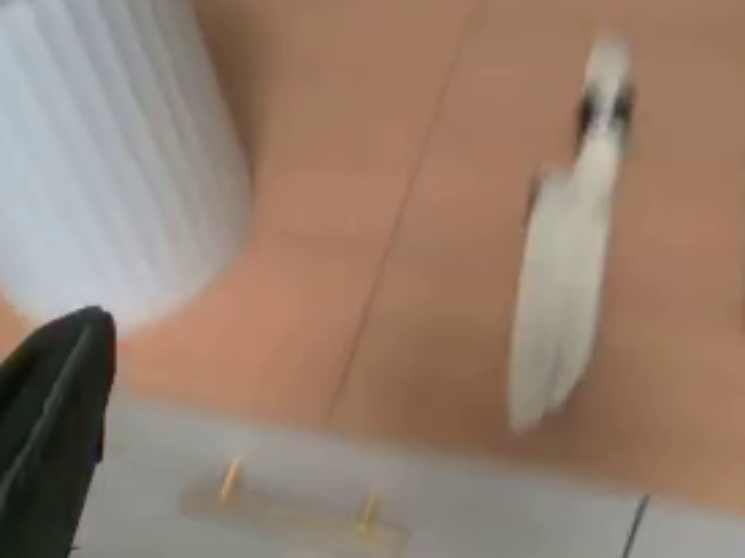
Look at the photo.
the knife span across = 1.6 inches
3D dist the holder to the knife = 9.6 inches
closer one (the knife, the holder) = the holder
